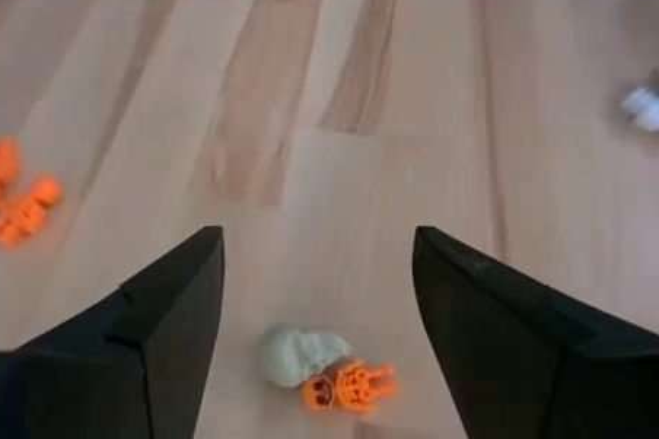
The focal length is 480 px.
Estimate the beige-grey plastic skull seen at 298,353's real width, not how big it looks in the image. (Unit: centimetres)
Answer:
1.9 cm
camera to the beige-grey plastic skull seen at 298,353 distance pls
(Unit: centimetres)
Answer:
17.0 cm
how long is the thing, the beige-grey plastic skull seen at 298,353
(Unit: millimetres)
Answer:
26 mm
